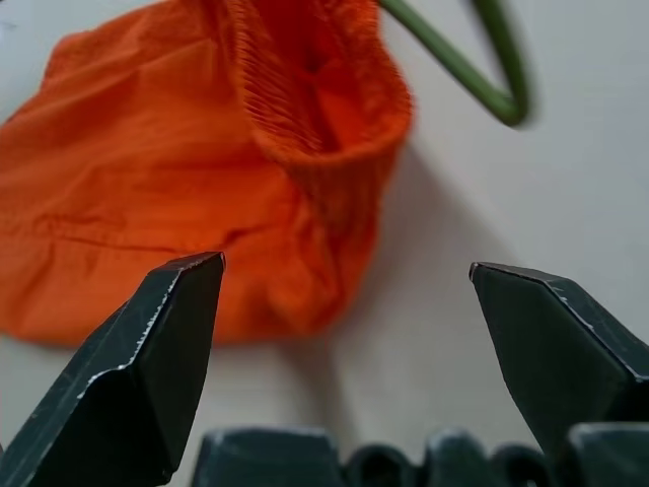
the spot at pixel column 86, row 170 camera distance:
20.2cm
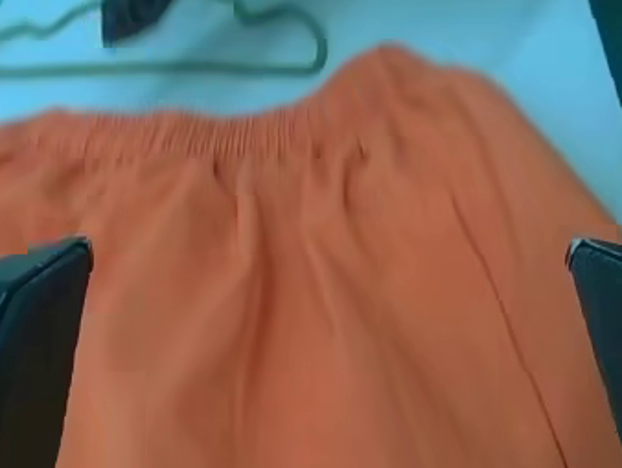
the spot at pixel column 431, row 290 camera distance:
24.8cm
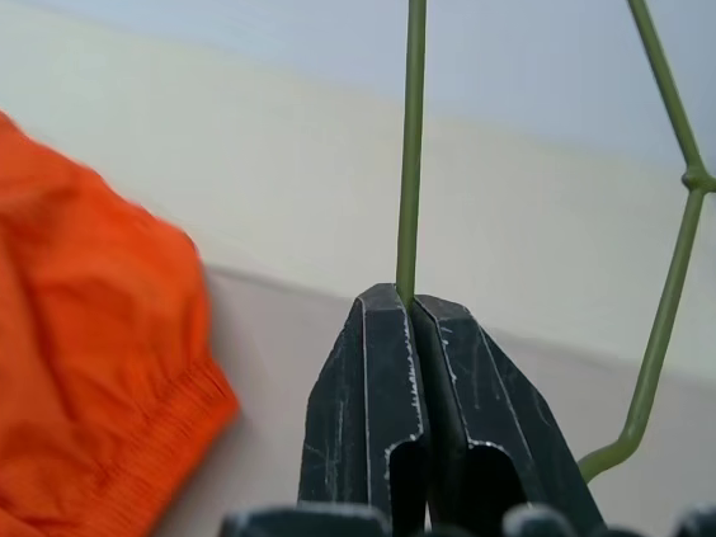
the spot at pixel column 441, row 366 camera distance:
6.7cm
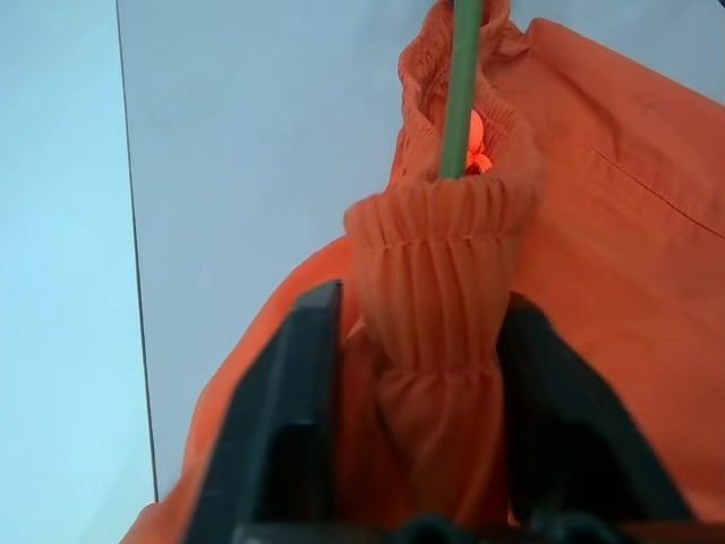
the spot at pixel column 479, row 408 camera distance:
6.7cm
